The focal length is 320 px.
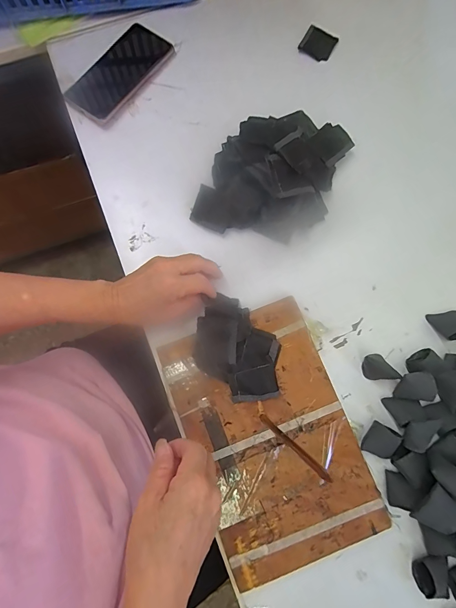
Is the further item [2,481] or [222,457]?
[222,457]

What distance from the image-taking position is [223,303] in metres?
0.391

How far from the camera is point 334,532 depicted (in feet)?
1.140

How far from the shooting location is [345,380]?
392 mm

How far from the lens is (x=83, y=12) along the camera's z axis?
19.54 inches

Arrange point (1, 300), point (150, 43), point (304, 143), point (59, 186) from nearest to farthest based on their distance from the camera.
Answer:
1. point (1, 300)
2. point (304, 143)
3. point (150, 43)
4. point (59, 186)

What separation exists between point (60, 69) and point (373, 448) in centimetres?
65.6

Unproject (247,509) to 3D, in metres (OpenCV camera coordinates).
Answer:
(0.021, 0.223, 0.351)

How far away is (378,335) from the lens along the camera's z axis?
40.1cm

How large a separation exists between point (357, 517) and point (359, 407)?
4.52 inches

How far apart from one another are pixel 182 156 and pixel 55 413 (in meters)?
0.351

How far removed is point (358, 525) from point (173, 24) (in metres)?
0.720

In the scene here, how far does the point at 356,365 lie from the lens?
15.56 inches

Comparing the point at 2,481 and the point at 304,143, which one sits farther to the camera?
the point at 304,143

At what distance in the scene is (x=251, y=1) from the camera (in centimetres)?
51.2

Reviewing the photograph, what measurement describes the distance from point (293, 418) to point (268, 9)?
603mm

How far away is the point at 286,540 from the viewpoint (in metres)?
0.346

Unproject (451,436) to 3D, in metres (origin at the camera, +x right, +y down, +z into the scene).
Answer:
(0.250, 0.148, 0.363)

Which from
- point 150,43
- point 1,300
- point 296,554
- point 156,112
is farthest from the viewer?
point 150,43

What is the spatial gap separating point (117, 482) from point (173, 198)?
0.338m

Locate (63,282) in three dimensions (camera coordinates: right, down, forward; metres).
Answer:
(-0.172, -0.023, 0.340)

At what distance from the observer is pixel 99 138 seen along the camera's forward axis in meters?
0.453

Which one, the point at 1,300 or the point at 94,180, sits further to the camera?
the point at 94,180
